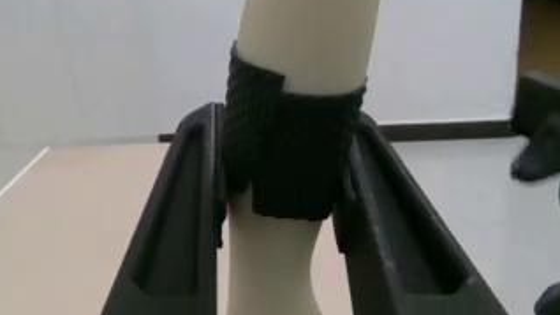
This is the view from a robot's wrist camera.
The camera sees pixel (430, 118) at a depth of 2461 mm.
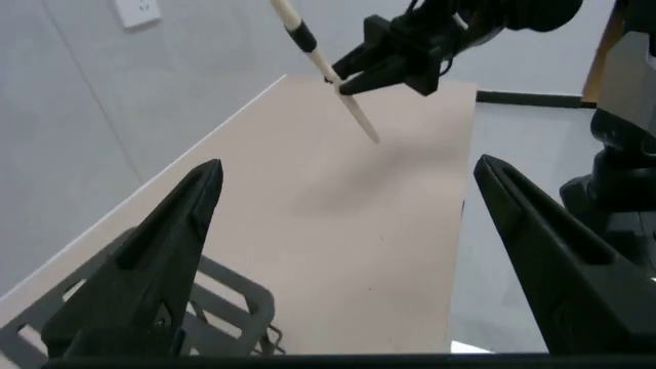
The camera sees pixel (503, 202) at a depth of 110 mm.
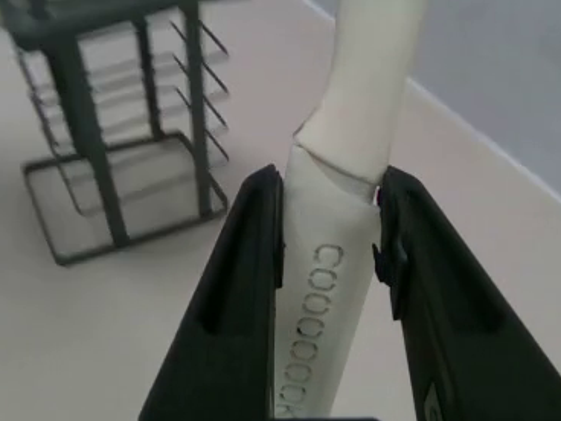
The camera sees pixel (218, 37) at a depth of 679 mm.
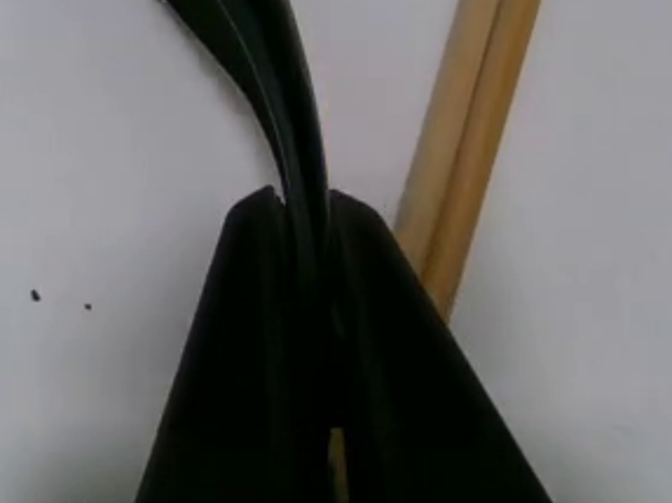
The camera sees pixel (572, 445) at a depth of 150 mm.
